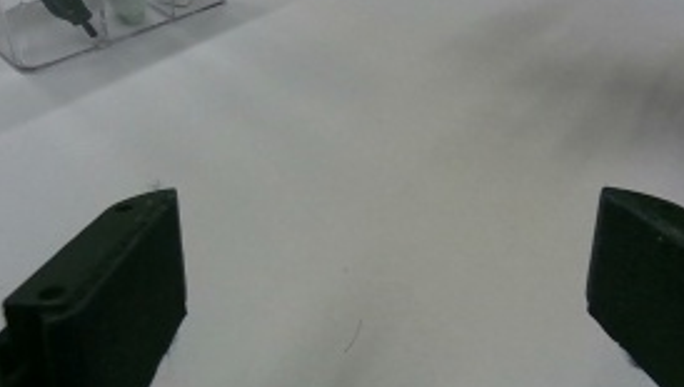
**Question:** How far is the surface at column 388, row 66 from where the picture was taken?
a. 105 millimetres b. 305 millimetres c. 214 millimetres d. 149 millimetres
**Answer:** b

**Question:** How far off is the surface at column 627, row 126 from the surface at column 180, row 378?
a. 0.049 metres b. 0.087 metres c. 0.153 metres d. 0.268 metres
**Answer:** d

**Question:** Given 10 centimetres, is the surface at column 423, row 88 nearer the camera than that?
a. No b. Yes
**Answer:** a

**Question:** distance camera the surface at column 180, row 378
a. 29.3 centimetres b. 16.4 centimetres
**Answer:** b

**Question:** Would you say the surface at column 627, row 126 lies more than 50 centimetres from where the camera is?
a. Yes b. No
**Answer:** b

